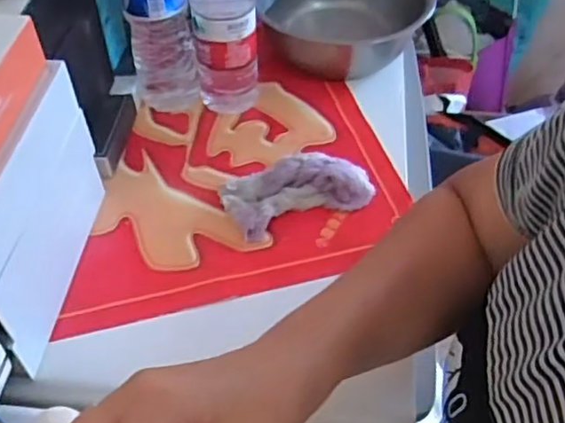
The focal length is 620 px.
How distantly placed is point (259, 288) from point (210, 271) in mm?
47

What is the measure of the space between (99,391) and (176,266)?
4.84 inches

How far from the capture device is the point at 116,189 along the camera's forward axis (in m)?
0.601

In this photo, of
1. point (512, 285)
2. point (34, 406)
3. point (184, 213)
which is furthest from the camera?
point (184, 213)

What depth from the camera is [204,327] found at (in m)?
0.507

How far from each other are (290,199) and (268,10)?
274mm

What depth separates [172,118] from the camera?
2.196 feet

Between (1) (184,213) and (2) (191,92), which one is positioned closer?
(1) (184,213)

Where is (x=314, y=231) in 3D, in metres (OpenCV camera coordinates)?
(0.029, 0.019, 0.565)

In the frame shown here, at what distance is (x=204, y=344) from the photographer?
19.82 inches

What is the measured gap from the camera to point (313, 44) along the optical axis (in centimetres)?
65.3

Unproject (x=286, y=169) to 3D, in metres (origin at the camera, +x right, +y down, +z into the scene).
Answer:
(0.004, -0.039, 0.582)

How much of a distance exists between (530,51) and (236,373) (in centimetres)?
179.5

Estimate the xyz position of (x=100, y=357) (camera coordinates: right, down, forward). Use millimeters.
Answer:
(-143, 116, 481)

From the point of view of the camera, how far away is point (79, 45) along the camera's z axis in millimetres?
578

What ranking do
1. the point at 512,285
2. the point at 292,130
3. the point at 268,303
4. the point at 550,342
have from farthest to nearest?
1. the point at 292,130
2. the point at 268,303
3. the point at 512,285
4. the point at 550,342

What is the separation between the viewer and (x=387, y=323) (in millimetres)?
377

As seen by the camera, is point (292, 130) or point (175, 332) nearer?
point (175, 332)

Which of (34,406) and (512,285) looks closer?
(512,285)

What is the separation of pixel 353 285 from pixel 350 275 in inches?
0.42

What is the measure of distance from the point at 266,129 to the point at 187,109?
9.4 centimetres

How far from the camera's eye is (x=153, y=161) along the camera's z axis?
623 mm

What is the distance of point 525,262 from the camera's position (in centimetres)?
32.0
